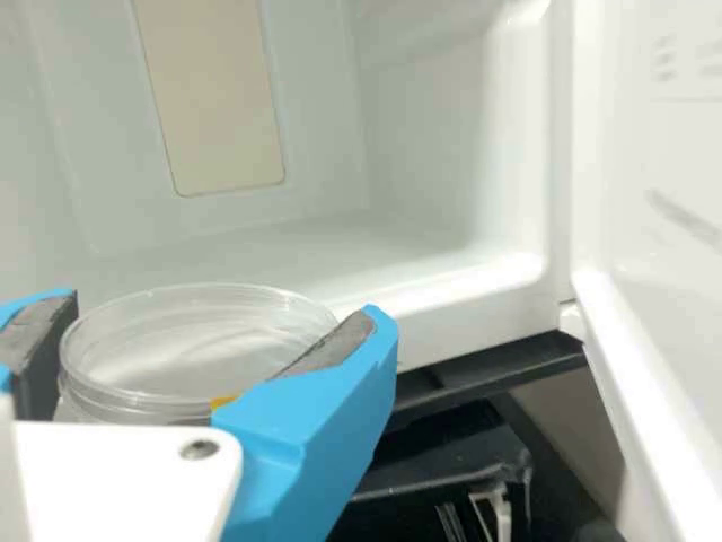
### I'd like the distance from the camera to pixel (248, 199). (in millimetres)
That's 472 mm.

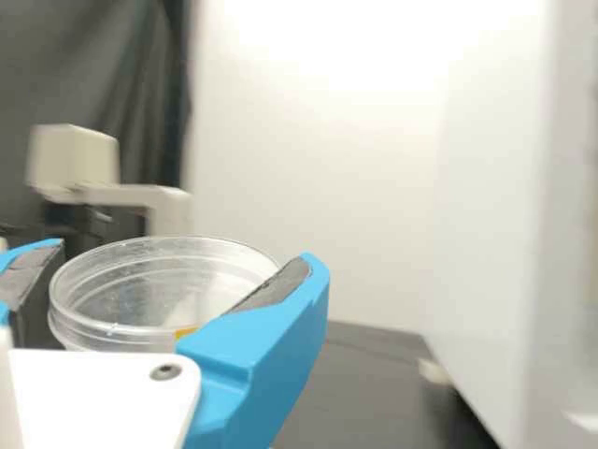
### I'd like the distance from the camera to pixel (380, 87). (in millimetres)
That's 1145 mm.

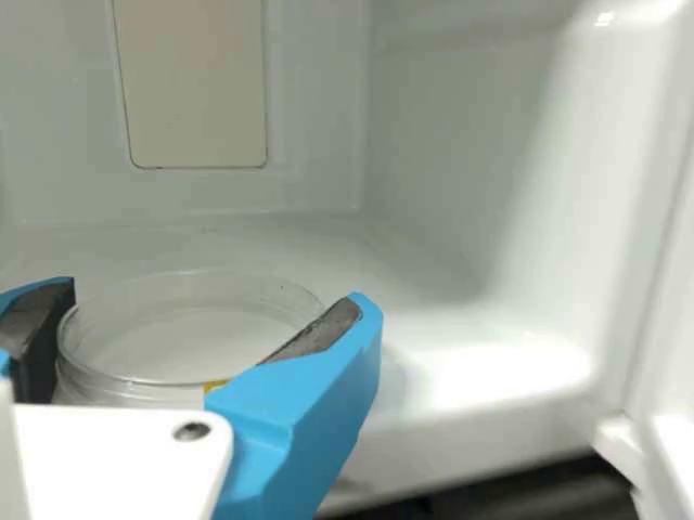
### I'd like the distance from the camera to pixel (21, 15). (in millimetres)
That's 309 mm.

